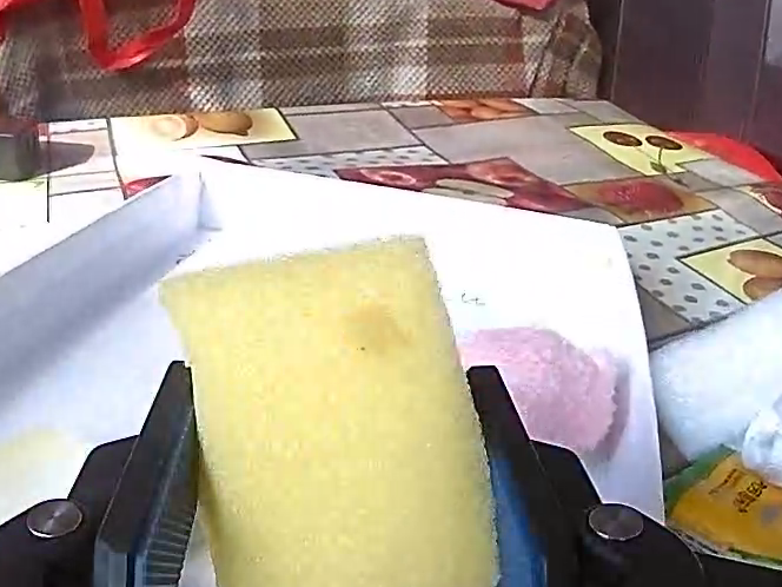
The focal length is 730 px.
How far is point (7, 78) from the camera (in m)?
0.734
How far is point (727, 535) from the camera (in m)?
0.181
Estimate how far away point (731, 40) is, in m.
0.916
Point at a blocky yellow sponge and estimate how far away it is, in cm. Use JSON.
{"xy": [349, 508], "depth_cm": 9.0}
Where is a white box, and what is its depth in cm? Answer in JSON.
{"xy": [60, 348], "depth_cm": 30.6}
